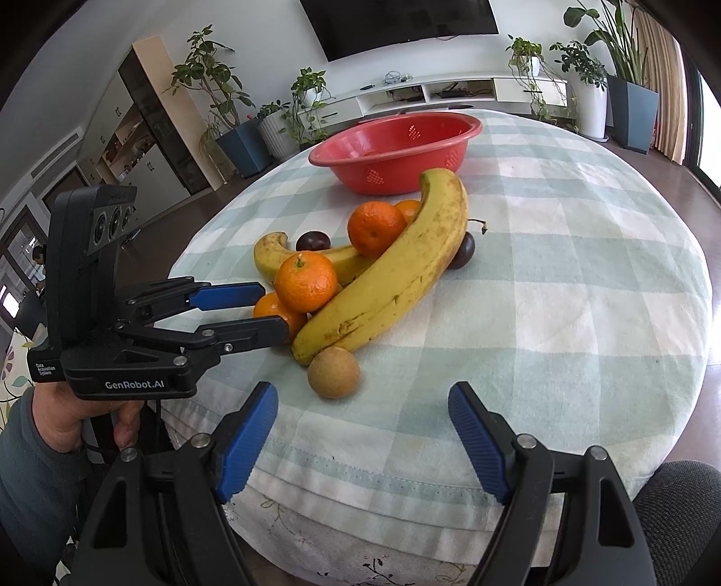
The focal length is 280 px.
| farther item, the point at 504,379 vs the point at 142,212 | The point at 142,212 |
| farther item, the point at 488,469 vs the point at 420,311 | The point at 420,311 |
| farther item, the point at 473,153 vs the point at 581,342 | The point at 473,153 |
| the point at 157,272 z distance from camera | 1823 mm |
